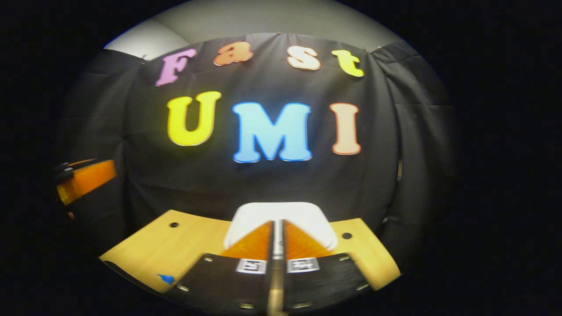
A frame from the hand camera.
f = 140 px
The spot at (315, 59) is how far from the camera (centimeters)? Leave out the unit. 56.4
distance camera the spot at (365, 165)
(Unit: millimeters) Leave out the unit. 669
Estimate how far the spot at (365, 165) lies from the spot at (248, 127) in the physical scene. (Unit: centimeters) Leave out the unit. 64.9
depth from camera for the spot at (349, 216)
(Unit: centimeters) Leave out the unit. 71.7
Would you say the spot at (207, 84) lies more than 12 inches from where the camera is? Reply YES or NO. YES
